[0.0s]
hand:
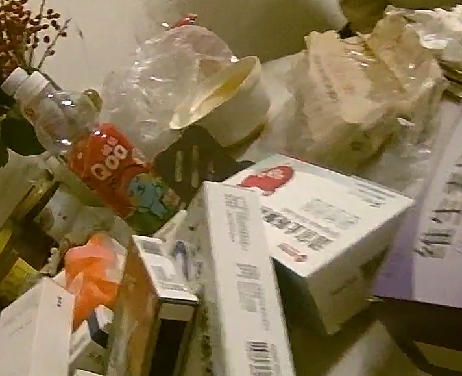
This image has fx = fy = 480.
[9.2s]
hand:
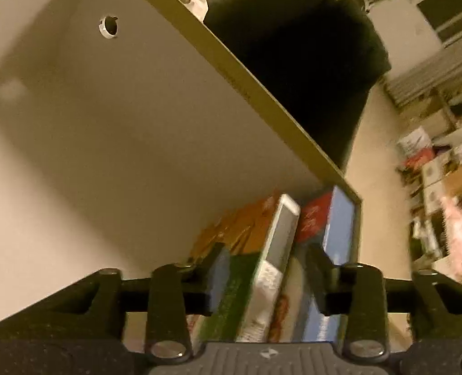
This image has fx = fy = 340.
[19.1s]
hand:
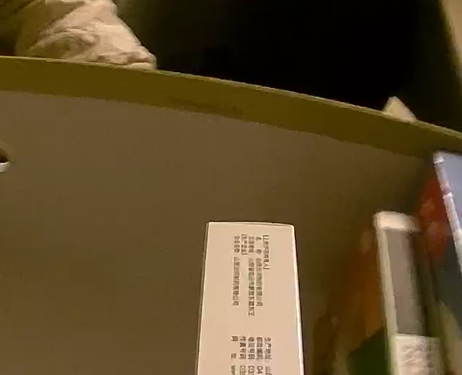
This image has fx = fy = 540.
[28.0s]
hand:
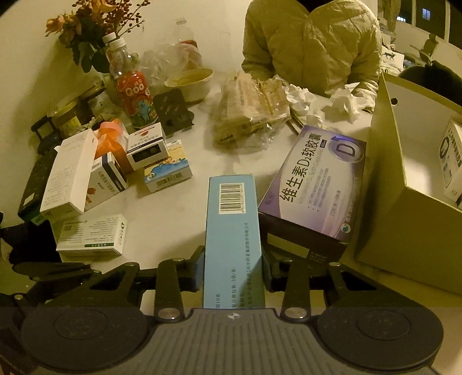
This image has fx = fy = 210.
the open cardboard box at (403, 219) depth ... 12.4 cm.
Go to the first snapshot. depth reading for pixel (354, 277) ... 22.4 cm.
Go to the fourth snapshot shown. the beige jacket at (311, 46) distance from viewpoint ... 46.4 cm.
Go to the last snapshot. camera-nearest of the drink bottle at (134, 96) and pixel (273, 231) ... Pixel (273, 231).
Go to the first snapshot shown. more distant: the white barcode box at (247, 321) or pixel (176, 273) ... Pixel (176, 273).
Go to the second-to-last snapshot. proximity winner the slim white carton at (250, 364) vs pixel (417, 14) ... The slim white carton at (250, 364).
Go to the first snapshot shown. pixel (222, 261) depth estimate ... 21.7 cm.
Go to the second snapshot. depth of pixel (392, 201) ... 257.6 cm.
